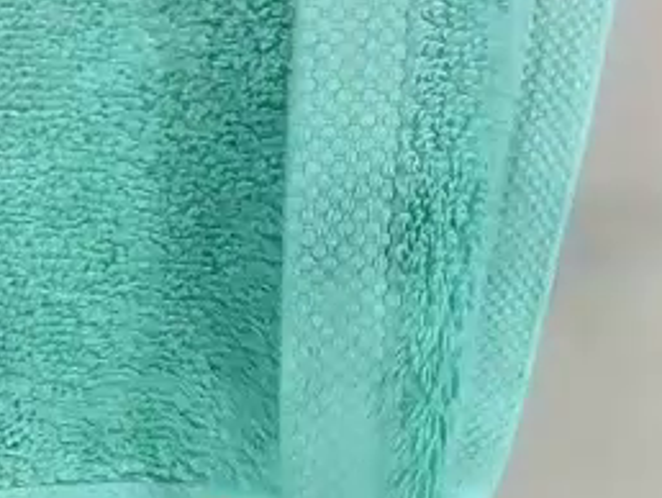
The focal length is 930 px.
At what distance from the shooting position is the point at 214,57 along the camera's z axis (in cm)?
15.9

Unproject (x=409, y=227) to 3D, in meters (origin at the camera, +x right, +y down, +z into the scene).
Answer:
(0.011, -0.003, 0.130)

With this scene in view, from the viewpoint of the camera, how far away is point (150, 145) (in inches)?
6.29

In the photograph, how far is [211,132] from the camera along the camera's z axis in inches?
6.36

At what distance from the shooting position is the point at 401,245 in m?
0.130

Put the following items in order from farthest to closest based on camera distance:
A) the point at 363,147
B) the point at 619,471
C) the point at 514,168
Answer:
the point at 619,471 > the point at 514,168 > the point at 363,147

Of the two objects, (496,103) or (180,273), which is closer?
(496,103)

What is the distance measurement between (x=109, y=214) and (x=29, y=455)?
0.048m

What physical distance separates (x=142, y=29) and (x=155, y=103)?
1.3 centimetres

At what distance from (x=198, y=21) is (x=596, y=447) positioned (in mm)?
128

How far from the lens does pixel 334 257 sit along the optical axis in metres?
0.130

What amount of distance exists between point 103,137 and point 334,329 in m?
0.057

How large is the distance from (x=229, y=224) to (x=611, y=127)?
0.082 metres

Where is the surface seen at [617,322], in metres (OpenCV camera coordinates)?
(0.063, 0.015, 0.197)

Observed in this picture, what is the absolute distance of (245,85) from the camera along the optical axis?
161mm

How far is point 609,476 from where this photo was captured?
0.676ft

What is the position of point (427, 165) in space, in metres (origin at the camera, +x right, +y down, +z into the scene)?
(0.013, -0.012, 0.130)

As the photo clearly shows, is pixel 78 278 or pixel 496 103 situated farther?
pixel 78 278

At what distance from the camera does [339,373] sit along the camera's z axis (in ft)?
0.433

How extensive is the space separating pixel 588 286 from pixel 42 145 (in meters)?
0.115

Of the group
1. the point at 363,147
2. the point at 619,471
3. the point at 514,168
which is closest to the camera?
the point at 363,147

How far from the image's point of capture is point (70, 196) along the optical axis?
15.9cm

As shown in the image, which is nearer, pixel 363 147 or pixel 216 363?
pixel 363 147
